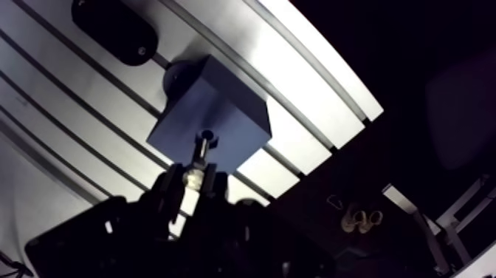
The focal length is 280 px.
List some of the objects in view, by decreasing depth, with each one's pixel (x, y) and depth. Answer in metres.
- black oval device: [111, 24], 0.227 m
- blue box: [206, 95], 0.205 m

